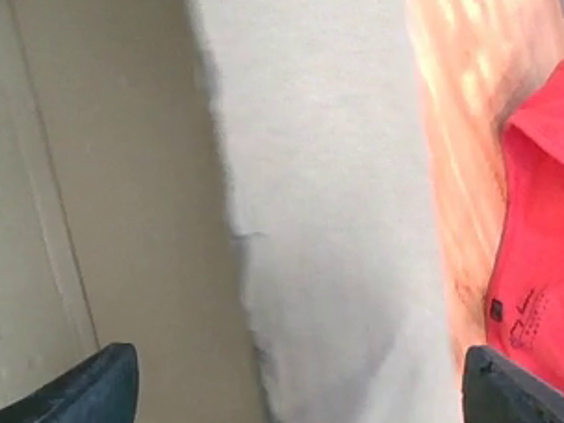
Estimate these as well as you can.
closer to camera (point column 36, row 418 vs point column 30, row 193): point column 36, row 418
closer to camera (point column 64, row 360 vs point column 499, row 76): point column 64, row 360
closer to camera (point column 499, row 240 vs point column 544, row 418): point column 544, row 418
camera depth of point column 520, row 260: 56.4 centimeters
